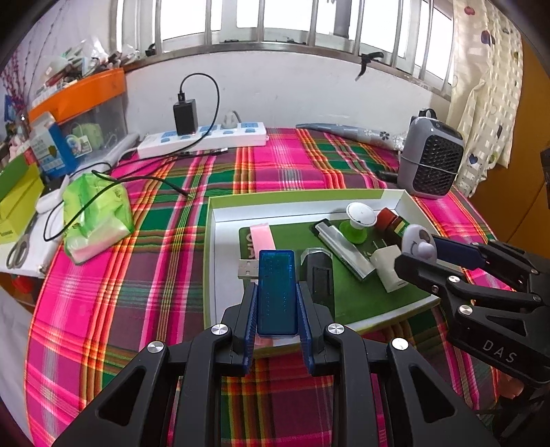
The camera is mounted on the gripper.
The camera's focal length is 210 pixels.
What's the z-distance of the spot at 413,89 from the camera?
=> Maybe 479 millimeters.
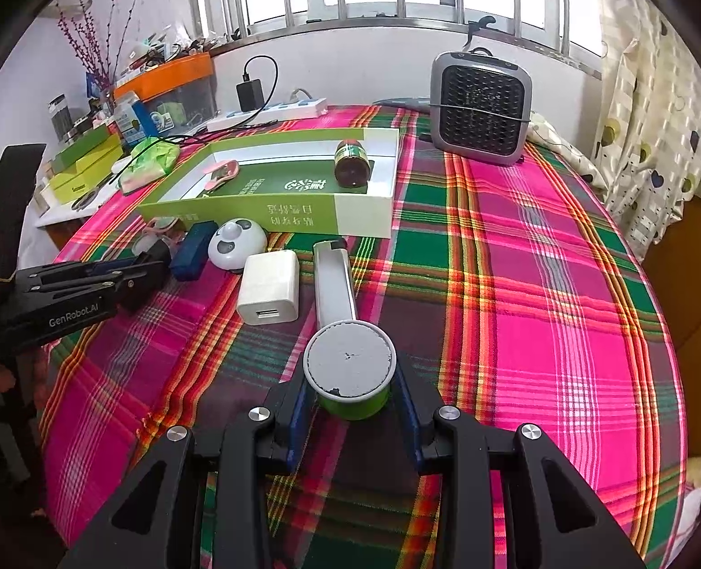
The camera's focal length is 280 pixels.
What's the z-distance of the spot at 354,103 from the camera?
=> Maybe 607 millimeters.
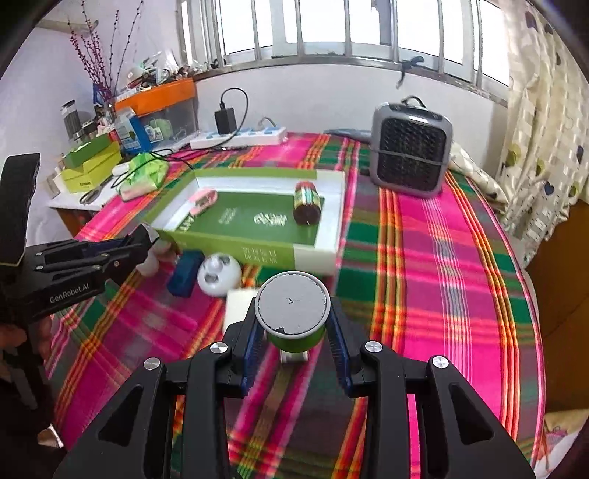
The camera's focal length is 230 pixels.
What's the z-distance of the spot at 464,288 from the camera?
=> Maybe 186 millimeters.
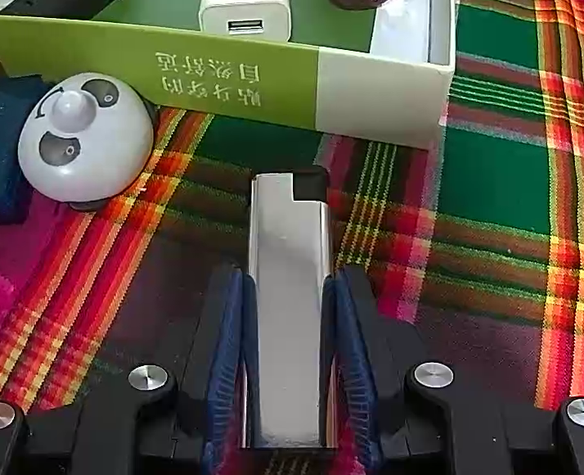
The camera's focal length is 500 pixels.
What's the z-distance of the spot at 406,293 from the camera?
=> Maybe 134 millimeters.
